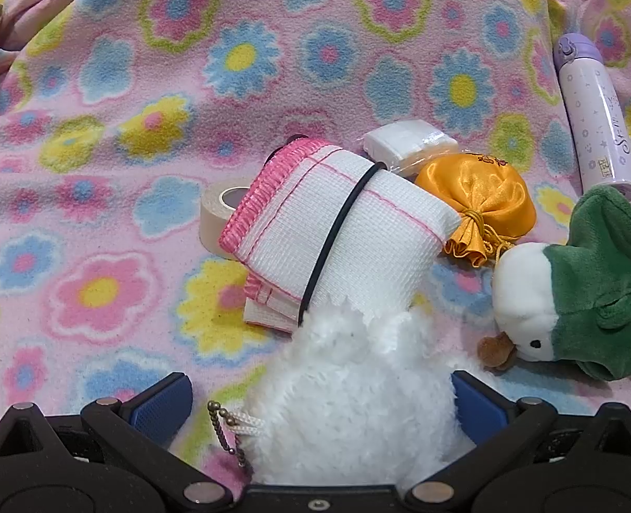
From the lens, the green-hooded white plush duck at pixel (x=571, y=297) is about 13 cm away.
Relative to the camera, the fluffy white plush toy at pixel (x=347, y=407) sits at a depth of 9 cm.
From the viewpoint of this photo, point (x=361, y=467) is 8 cm away.
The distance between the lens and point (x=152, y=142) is 25 cm.
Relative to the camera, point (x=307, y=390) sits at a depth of 9 cm.
